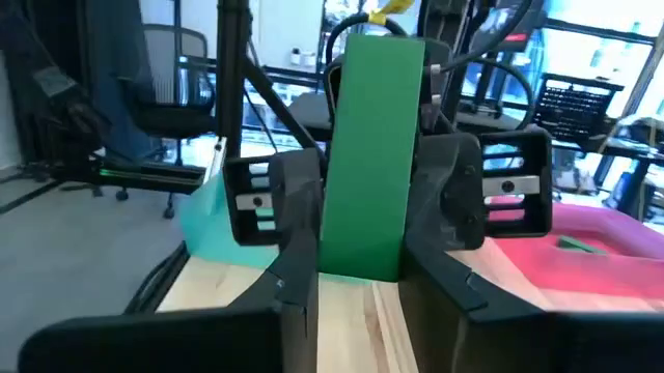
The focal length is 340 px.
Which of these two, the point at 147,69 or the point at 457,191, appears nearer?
the point at 457,191

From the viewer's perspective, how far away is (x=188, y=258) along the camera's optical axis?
1.359 ft

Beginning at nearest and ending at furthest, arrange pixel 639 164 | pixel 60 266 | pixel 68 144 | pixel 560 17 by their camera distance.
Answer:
pixel 68 144 → pixel 60 266 → pixel 639 164 → pixel 560 17

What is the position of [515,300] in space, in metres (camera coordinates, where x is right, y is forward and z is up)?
(0.034, 0.064, -0.022)

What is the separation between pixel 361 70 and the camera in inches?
3.97

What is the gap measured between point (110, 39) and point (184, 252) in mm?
2359

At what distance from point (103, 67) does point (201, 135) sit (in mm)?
697

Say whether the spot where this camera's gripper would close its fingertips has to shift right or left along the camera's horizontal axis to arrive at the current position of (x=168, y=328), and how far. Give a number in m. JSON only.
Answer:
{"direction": "left", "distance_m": 0.029}

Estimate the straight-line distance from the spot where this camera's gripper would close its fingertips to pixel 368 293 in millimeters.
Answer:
313

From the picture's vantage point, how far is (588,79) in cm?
203.6

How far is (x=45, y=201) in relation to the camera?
2087mm

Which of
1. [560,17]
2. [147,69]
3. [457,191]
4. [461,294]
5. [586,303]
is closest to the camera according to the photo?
[461,294]

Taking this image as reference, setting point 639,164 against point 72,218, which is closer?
point 72,218

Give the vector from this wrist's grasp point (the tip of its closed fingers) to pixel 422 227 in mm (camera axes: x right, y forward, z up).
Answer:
(19, 11, 4)

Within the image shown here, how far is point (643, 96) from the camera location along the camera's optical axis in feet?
10.542

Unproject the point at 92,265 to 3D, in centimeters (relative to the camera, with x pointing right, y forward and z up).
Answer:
(-117.9, 159.4, -37.8)

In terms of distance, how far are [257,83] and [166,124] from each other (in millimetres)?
2064

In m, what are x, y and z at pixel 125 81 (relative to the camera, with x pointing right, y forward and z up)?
(-1.397, 2.176, 0.688)

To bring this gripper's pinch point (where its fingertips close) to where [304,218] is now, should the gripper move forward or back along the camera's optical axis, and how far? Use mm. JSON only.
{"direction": "forward", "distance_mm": 26}

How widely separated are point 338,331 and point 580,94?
2.387 meters

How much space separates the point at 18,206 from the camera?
6.554ft

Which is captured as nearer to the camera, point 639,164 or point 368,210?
point 368,210

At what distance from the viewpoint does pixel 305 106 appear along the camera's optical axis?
1168 mm

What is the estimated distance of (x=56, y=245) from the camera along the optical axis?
1.696 m

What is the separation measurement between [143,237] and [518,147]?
6.846 feet

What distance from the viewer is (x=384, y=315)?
0.372 metres

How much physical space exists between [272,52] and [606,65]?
3113 mm
